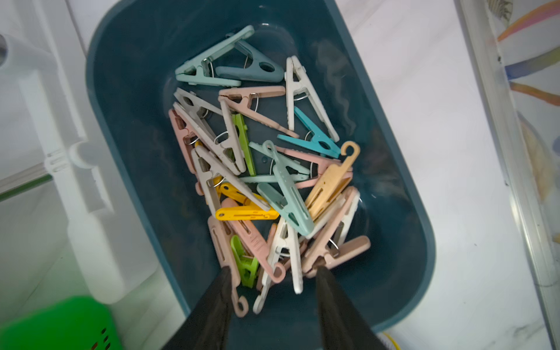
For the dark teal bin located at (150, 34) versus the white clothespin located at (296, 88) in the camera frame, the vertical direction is up.
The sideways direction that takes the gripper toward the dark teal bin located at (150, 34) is left.
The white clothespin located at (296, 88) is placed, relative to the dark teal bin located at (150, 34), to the right in this shot.
